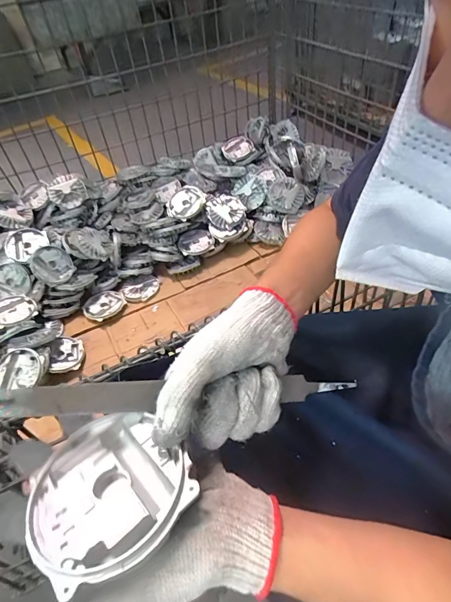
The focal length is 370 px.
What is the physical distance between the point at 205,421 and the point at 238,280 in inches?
30.92

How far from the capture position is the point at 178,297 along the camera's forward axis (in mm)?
1028

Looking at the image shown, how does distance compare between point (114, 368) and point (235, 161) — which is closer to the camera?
point (114, 368)

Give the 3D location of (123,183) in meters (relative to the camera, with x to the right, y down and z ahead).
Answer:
(-0.345, -0.399, 1.236)

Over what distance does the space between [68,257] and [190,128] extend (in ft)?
2.047

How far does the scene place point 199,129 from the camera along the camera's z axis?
1283mm

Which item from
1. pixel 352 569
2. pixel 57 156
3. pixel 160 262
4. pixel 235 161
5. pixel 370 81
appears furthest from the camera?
pixel 370 81

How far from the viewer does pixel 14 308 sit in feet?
3.120

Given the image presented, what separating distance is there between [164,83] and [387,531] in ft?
4.119

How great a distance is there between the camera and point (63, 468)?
0.271 meters

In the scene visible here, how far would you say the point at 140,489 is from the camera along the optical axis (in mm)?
252

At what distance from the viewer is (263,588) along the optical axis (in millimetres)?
240

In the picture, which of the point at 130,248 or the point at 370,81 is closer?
the point at 130,248

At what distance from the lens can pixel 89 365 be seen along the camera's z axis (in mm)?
900

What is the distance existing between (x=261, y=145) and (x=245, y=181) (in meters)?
0.251

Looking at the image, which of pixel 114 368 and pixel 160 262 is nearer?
pixel 114 368

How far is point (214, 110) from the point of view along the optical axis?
4.202 ft

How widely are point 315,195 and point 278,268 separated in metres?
0.835

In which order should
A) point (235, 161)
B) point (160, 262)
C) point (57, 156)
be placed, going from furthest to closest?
point (235, 161) > point (57, 156) > point (160, 262)

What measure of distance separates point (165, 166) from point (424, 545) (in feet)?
3.987

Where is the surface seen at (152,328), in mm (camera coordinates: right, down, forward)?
(-193, 73, 967)

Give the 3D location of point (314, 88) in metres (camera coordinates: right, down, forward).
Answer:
(0.331, -0.789, 1.357)

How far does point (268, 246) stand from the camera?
1111mm
